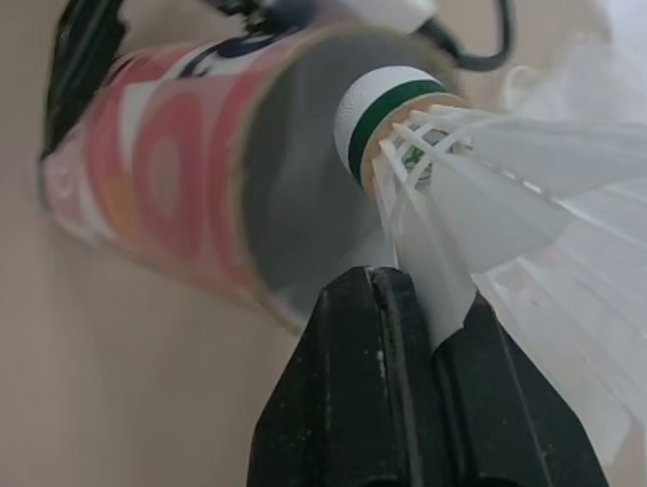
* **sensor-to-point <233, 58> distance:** 0.13 metres
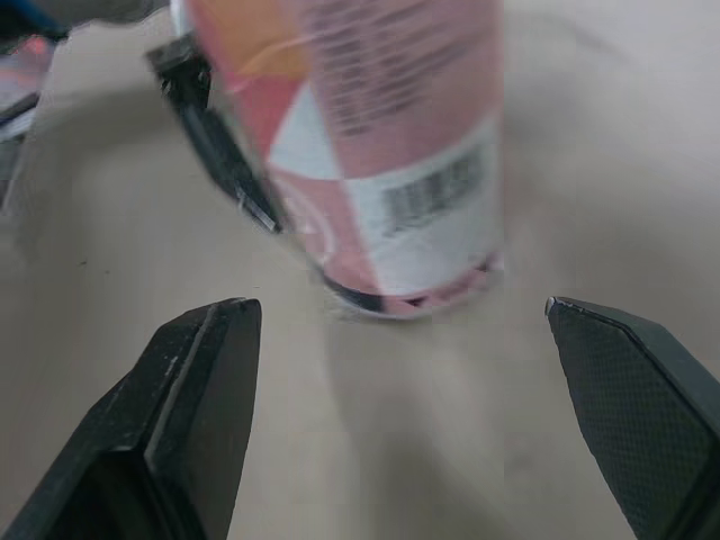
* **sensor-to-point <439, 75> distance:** 0.08 metres
